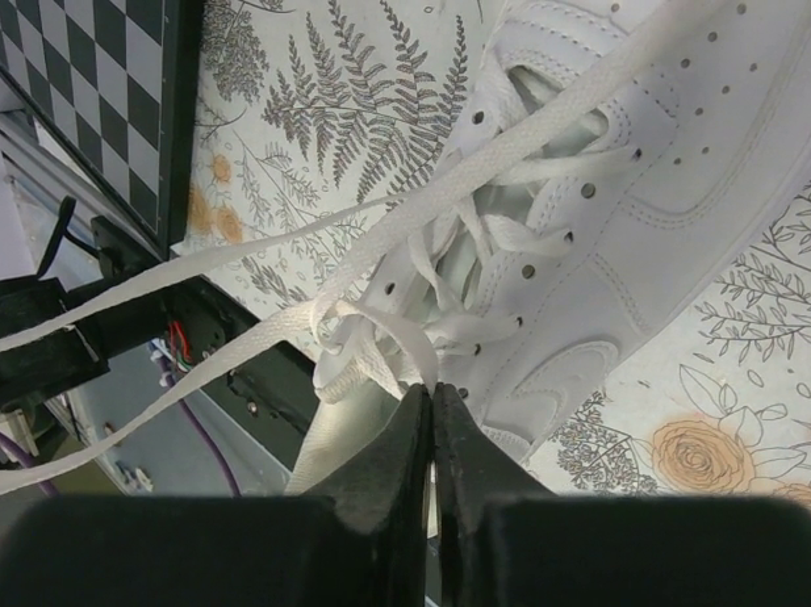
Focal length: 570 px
Input: side-to-side offset of the shoe at (649,124) from fingertips
Output: right: 2.0 in
Input: Need depth of the shoe at (649,124) from the camera.
Output: 5.2 in
